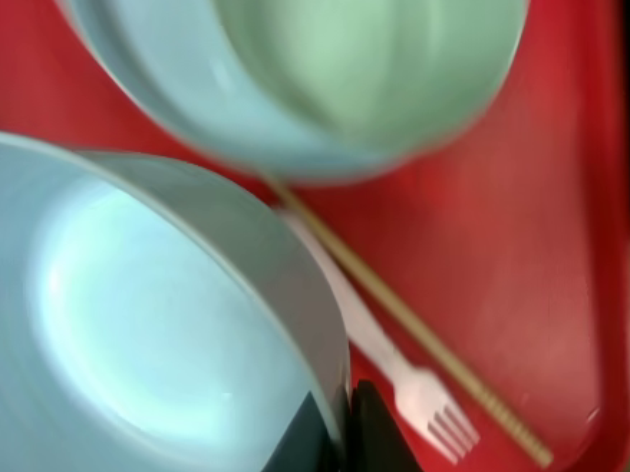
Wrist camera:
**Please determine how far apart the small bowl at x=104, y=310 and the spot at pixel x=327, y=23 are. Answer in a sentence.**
The small bowl at x=104, y=310 and the spot at pixel x=327, y=23 sit about 148 millimeters from each other.

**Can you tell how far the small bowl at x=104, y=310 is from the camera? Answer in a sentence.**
From the lens, the small bowl at x=104, y=310 is about 129 millimeters away.

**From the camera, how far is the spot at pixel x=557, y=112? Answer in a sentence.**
The spot at pixel x=557, y=112 sits 239 millimeters from the camera.

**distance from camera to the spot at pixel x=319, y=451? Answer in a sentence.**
Looking through the camera, the spot at pixel x=319, y=451 is about 65 millimeters away.

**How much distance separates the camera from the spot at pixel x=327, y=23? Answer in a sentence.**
In this image, the depth of the spot at pixel x=327, y=23 is roughly 203 millimeters.

